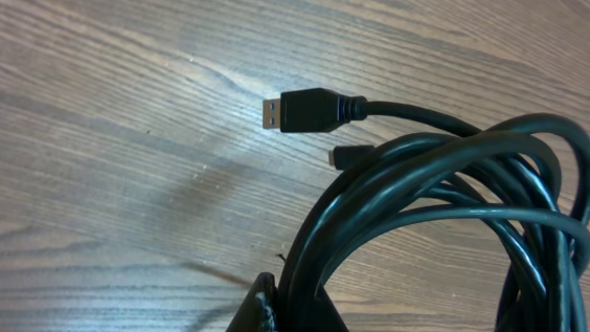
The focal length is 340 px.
Which sits in front relative to the camera, the point at x=27, y=67 or the point at x=290, y=295?
=> the point at x=290, y=295
Is the distance from the camera to the point at x=148, y=161 greater than the distance to the point at x=415, y=275?
=> no
What's the range from the camera to the point at x=485, y=241? [cm] Roughly is fine. Spell it out.
=> thirty-six centimetres
Can you measure the point at x=148, y=161 to the point at x=290, y=295? [cm] Roughly is fine. Spell it out.
=> twenty-three centimetres
Looking at this photo, what's the depth of the point at x=328, y=58? [cm] Roughly is fine. Spell it out.
=> thirty-one centimetres
how far the point at x=27, y=67 from the point at x=485, y=241
[cm] Roughly is fine. Spell it out.
=> forty-five centimetres
How far is the point at x=160, y=316 from the point at x=415, y=275? [cm] Roughly is fine. Spell it out.
=> twenty-four centimetres
what depth is the point at x=160, y=316 at
[cm] Roughly is fine. Spell it out.
=> twenty-eight centimetres
